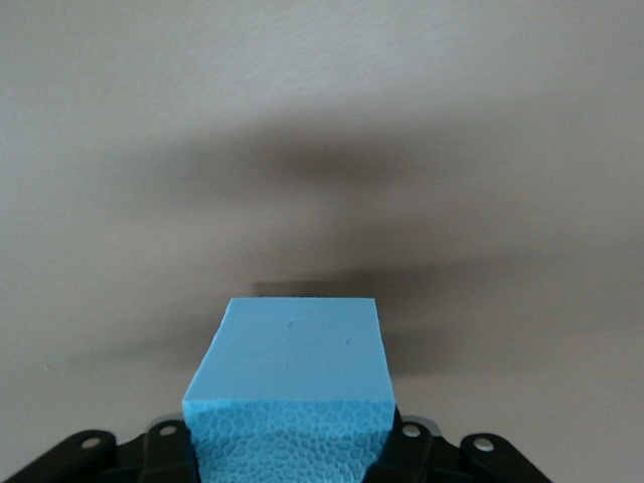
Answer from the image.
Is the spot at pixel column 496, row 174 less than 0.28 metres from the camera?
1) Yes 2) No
1
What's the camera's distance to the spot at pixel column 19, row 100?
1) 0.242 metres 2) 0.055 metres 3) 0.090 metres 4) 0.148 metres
4
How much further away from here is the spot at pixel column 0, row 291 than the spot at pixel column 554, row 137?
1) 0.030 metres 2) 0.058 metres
1
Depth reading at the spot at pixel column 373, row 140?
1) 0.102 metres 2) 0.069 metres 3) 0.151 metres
3
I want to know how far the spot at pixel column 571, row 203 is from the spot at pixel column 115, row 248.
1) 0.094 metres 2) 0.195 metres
2
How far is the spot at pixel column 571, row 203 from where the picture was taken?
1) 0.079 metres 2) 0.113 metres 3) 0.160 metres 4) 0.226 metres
3
